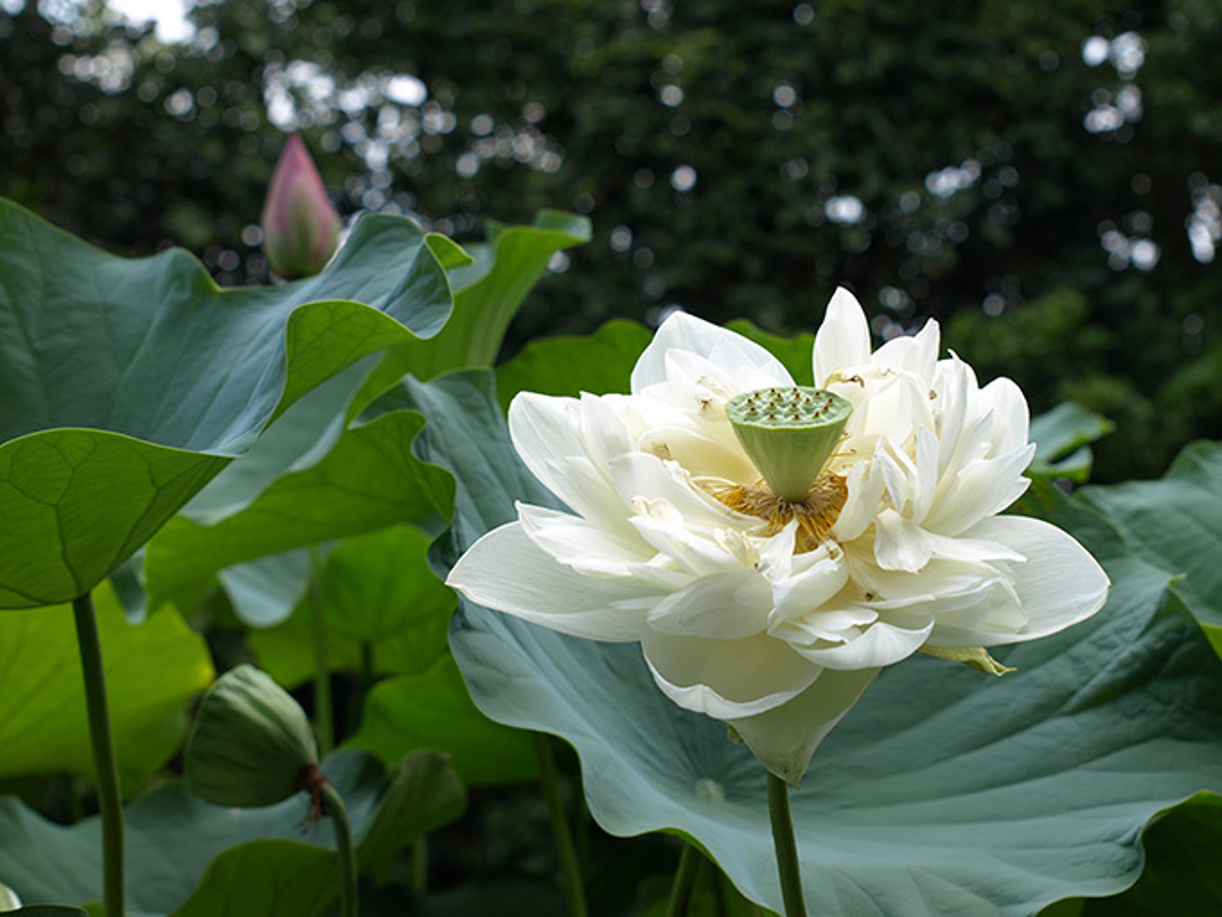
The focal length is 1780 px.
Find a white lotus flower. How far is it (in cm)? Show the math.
Pixel: (773, 554)
Edges: (482, 538), (1102, 570)
Size in the image = √((1102 - 482)² + (570 - 538)²) = 621 px
Physical size ≈ 18.3 cm
Depth = focal length × physical size / size in the image = 1780 × 18.3 / 621 = 52.5 cm
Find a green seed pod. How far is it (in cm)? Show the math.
Pixel: (248, 741)
Edges: (236, 804), (263, 673)
Size in the image = √((263 - 236)² + (804 - 673)²) = 134 px
Physical size ≈ 5.0 cm
Depth = focal length × physical size / size in the image = 1780 × 5.0 / 134 = 66.4 cm
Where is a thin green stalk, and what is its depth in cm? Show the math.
Pixel: (320, 658)
Edges: (313, 545), (326, 756)
Size in the image = √((326 - 313)² + (756 - 545)²) = 211 px
Physical size ≈ 11.0 cm
Depth = focal length × physical size / size in the image = 1780 × 11.0 / 211 = 92.8 cm
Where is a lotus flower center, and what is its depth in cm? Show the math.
Pixel: (789, 459)
Edges: (782, 387), (800, 552)
Size in the image = √((800 - 782)² + (552 - 387)²) = 166 px
Physical size ≈ 5.0 cm
Depth = focal length × physical size / size in the image = 1780 × 5.0 / 166 = 53.6 cm
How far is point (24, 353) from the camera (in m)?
0.75
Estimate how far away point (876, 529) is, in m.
0.53
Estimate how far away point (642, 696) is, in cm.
69.0
